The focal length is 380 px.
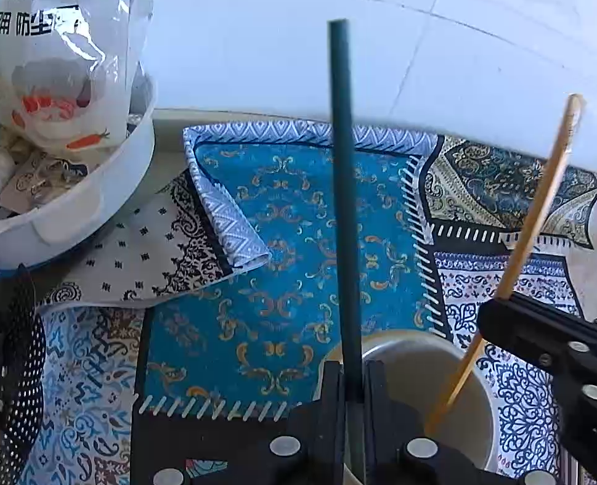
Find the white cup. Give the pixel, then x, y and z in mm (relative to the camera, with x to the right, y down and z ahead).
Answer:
[471, 411], at (83, 82, 157)

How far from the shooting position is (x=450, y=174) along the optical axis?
0.363m

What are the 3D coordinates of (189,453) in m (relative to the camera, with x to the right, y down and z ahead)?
(-0.073, 0.129, 0.205)

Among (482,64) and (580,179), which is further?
(580,179)

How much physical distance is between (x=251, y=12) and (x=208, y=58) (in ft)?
0.183

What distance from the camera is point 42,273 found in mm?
213

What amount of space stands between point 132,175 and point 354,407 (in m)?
0.205

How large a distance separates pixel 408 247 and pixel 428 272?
29 mm

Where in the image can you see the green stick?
(341, 202)

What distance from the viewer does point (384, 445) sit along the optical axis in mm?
75

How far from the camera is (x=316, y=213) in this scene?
1.083ft

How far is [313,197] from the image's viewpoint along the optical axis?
0.341 meters

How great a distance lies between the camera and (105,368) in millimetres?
229

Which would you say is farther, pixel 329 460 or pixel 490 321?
pixel 490 321

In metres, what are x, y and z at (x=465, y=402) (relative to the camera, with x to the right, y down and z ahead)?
(0.081, 0.078, 0.161)

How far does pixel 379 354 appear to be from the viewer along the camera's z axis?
0.165 m

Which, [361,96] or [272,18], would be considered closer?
[272,18]

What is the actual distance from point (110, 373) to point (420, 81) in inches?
13.21

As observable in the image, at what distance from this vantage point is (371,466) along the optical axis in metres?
0.070
